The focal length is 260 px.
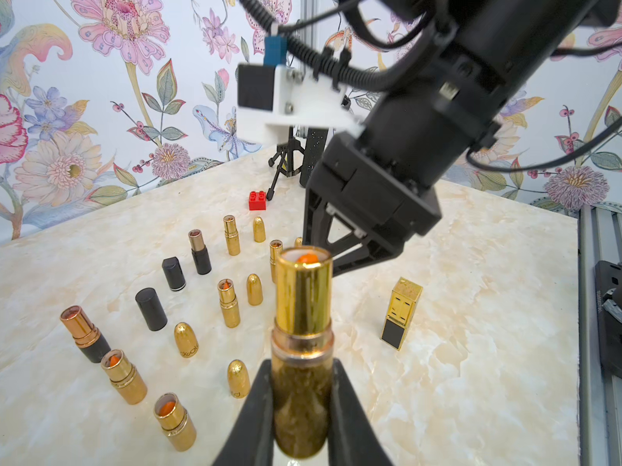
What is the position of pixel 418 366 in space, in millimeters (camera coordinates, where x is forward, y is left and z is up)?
(282, -111, -130)

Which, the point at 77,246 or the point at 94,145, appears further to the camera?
the point at 94,145

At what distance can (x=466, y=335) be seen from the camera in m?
0.313

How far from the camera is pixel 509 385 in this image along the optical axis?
27.1 centimetres

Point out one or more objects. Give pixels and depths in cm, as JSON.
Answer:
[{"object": "square lipstick", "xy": [400, 312], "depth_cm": 26.9}]

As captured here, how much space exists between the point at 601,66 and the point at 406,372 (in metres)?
0.611

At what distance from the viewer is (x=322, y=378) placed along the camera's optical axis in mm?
76

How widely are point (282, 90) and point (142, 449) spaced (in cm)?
28.5

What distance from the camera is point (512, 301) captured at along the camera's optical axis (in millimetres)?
354

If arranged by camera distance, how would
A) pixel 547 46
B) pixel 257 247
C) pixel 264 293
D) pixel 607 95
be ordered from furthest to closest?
1. pixel 607 95
2. pixel 257 247
3. pixel 264 293
4. pixel 547 46

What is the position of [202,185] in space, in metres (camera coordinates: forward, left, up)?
(0.581, 0.245, 0.100)

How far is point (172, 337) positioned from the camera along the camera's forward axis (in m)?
0.296

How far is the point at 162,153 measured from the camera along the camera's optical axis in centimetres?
58.6

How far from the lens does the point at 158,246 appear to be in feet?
1.361

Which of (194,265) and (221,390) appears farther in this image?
(194,265)

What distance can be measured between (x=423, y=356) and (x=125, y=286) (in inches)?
15.07

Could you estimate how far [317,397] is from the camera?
7.7 cm

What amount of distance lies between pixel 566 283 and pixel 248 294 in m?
0.441
